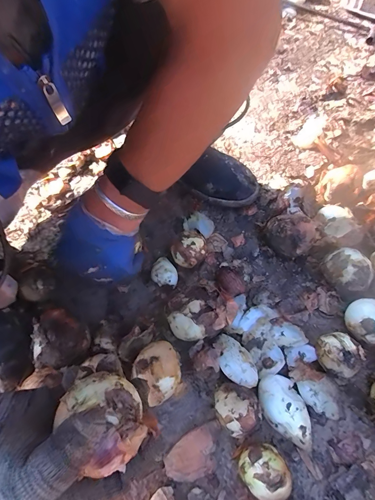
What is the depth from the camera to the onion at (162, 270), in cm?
46.3
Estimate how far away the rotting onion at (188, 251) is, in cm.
46.2
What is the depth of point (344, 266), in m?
0.420
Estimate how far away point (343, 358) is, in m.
0.368
